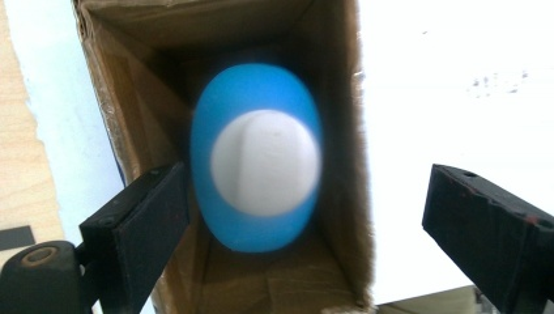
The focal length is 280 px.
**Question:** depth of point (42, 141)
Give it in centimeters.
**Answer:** 26.3 cm

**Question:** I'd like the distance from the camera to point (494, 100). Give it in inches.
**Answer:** 11.8 in

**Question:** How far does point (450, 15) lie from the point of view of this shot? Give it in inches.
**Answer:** 10.9 in

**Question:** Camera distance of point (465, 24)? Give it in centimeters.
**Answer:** 28.1 cm

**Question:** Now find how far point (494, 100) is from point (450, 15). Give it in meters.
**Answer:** 0.102 m

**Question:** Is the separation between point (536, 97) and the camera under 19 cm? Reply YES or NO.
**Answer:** NO

